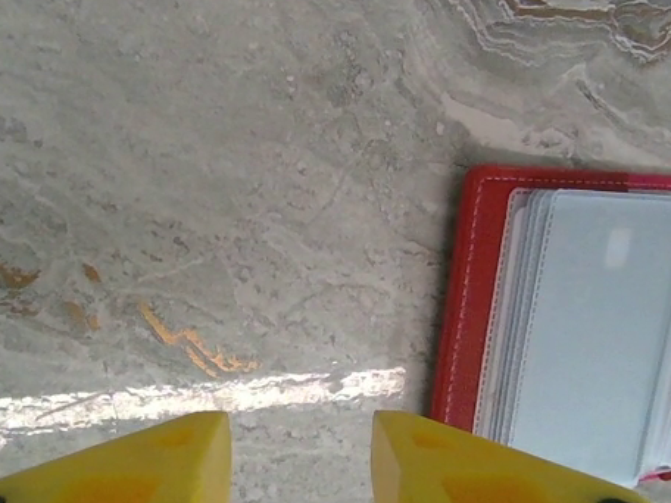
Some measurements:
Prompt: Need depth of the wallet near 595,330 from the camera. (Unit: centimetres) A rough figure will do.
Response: 17 cm

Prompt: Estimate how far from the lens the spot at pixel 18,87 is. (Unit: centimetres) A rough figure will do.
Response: 10 cm

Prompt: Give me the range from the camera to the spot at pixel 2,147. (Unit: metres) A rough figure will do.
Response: 0.11 m

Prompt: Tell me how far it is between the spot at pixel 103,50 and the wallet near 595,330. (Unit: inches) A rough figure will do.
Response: 6 in

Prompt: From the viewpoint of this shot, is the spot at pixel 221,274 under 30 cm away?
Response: yes

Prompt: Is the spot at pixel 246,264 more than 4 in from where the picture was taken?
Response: yes

